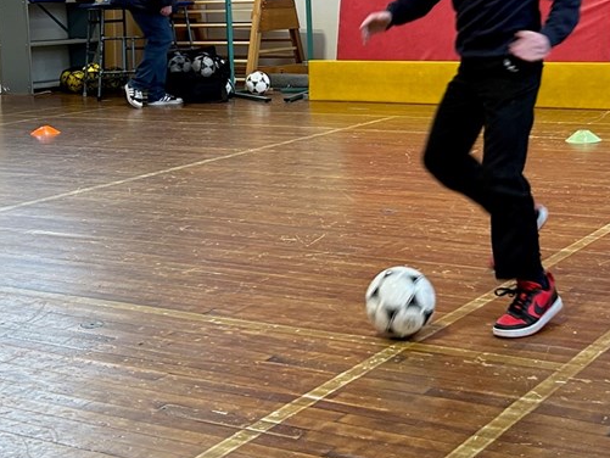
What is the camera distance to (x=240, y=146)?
7.65 meters

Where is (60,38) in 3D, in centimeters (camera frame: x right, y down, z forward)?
(-278, -217, 1320)

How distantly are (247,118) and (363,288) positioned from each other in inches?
210

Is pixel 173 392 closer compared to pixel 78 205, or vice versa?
pixel 173 392

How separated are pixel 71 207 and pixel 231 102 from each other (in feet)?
16.2

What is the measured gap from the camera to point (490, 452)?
8.70 ft

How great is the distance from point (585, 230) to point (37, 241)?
231cm

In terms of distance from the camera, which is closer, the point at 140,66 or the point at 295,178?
the point at 295,178

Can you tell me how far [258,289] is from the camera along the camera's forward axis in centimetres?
412

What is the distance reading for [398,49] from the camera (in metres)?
10.2

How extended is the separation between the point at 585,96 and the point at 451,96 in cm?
563

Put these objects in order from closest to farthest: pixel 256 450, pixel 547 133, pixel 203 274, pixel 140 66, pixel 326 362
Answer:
pixel 256 450 < pixel 326 362 < pixel 203 274 < pixel 547 133 < pixel 140 66

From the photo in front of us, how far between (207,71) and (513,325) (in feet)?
24.9

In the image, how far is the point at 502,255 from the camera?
3.53 m

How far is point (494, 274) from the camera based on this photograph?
12.5 feet

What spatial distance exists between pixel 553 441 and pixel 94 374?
1.31 m

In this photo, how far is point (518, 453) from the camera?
2637mm

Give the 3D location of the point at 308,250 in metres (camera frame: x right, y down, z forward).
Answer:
(0.02, 0.08, 4.65)

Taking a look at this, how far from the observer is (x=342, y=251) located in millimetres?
4608

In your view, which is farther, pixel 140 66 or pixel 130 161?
pixel 140 66

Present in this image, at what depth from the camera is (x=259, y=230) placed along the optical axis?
505 centimetres

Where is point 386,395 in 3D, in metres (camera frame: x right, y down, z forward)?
(0.21, 0.42, 3.05)

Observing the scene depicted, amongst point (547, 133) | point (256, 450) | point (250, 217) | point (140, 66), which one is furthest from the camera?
point (140, 66)
